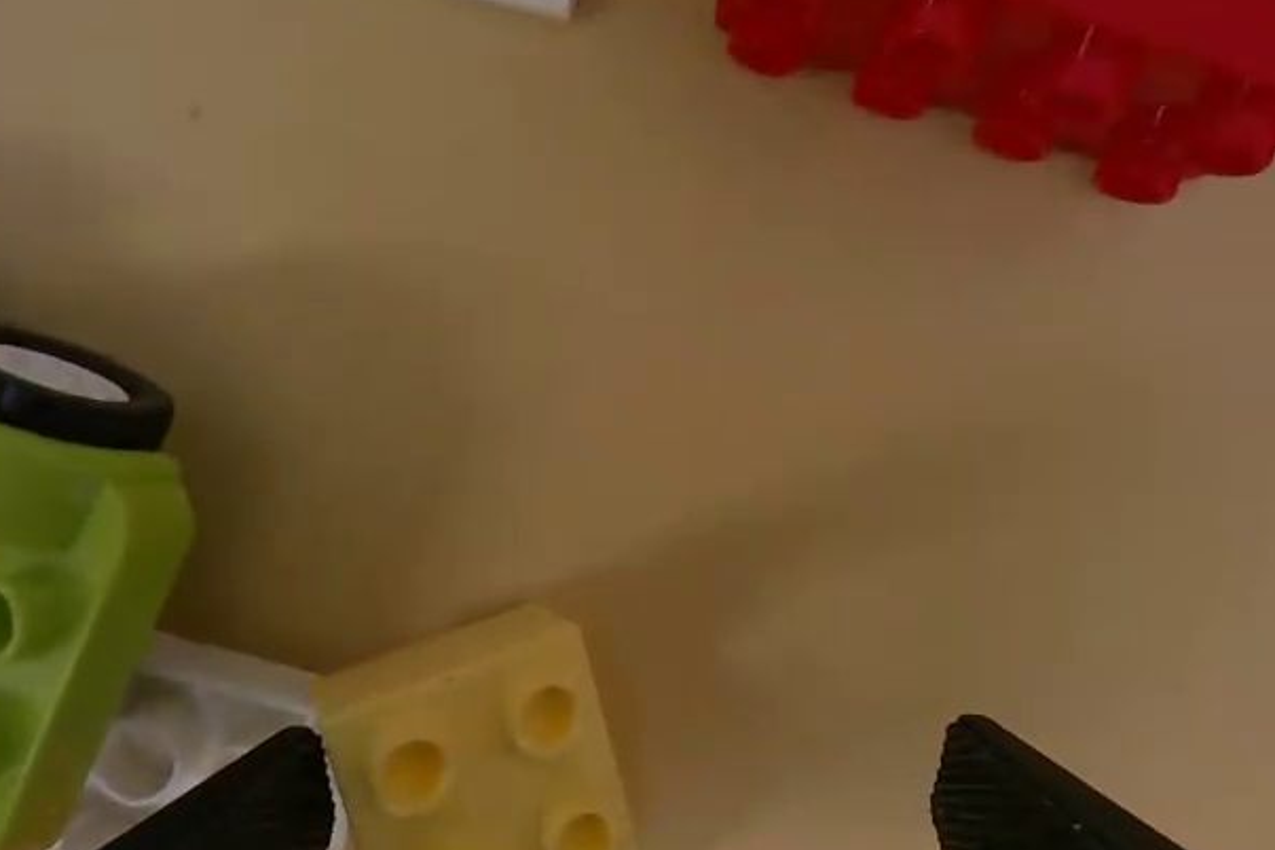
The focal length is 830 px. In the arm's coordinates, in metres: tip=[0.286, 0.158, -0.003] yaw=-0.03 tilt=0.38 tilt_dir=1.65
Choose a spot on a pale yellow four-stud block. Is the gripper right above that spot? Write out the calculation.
Pale yellow four-stud block: at (489, 779)
Spot straight below the gripper: (643, 687)
Gap right in the image: about -0.018 m
Gap up in the image: about -0.003 m
Image right, in the arm's axes = (cos(yaw), sin(yaw)) = (cos(-0.03), sin(-0.03)) = (1.000, -0.030)
Image up, in the arm's axes = (-sin(yaw), cos(yaw)) = (0.030, 1.000)
Move = gap right * image right + gap up * image up = -0.018 * (1.000, -0.030) + (-0.003) * (0.030, 1.000) = (-0.018, -0.002) m
New position = tip + move = (0.286, 0.158) + (-0.018, -0.002) = (0.268, 0.156) m
Distance to move = sqrt((-0.018)^2 + (-0.002)^2) = 0.018 m
Lined up (within 0.02 m)? 0.018 < 0.02, so yes
